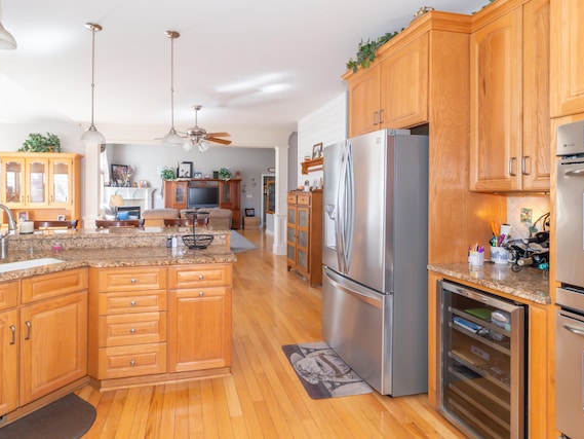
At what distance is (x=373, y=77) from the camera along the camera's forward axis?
3.06m

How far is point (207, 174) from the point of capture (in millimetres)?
13887

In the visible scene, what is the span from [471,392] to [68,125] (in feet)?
27.1

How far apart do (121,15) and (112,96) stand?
274 centimetres

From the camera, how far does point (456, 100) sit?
2.46 meters

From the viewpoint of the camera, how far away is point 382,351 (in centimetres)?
249

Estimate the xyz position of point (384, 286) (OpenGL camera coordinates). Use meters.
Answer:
(0.59, -0.43, -2.46)

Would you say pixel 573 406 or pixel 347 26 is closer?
pixel 573 406

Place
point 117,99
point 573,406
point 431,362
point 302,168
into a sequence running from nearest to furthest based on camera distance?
point 573,406 < point 431,362 < point 117,99 < point 302,168

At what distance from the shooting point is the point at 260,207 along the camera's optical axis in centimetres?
1461

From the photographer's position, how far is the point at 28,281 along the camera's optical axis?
2143 millimetres

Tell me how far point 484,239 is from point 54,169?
301 inches

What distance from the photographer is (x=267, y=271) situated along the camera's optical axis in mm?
6435

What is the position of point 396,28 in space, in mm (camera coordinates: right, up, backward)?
(878, 1605, -3251)

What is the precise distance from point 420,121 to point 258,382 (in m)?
2.08

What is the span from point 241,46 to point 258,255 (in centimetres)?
514

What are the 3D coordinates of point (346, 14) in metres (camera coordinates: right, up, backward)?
(0.42, 1.59, -3.00)

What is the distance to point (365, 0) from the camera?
2.78m

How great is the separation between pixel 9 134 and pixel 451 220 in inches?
339

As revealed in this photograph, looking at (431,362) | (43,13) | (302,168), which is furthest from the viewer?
(302,168)

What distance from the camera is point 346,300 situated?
2906 millimetres

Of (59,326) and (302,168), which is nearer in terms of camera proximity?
(59,326)

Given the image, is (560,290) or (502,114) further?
(502,114)
